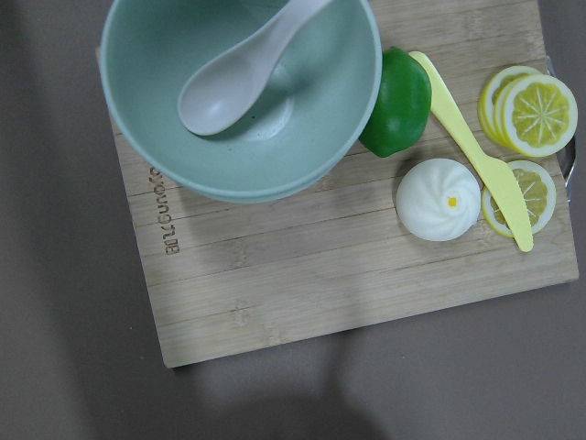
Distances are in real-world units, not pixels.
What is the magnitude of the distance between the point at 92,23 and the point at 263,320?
254 mm

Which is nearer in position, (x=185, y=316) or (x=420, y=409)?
(x=185, y=316)

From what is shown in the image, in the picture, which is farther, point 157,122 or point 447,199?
point 447,199

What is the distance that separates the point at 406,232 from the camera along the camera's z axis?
0.32 m

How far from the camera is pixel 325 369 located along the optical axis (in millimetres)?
340

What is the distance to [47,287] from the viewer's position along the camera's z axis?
32.1 centimetres

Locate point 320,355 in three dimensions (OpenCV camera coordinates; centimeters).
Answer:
(2.1, 10.9, 33.9)

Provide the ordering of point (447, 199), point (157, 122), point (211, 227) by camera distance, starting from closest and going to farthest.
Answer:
point (157, 122)
point (447, 199)
point (211, 227)

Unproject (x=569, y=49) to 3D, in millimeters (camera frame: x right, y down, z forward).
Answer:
(222, -137, 339)

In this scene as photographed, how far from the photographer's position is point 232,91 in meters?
0.24

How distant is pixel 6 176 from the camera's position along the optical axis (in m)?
0.31

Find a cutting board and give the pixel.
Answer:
(348, 276)

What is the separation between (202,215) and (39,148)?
0.13 m

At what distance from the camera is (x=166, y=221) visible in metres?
0.31

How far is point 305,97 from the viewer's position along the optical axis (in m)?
0.25

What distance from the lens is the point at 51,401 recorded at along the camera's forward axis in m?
0.33

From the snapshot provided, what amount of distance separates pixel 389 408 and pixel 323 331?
9.2 cm

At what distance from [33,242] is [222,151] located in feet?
0.59
